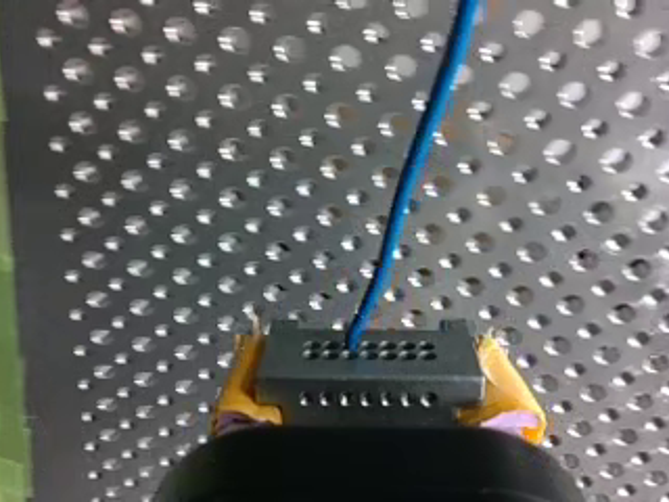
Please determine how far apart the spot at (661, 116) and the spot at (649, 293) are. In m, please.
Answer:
0.071m
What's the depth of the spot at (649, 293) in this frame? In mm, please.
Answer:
245mm
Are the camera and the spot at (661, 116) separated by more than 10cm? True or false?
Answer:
True
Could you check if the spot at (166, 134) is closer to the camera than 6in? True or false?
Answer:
False
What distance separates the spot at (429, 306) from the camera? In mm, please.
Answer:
261mm
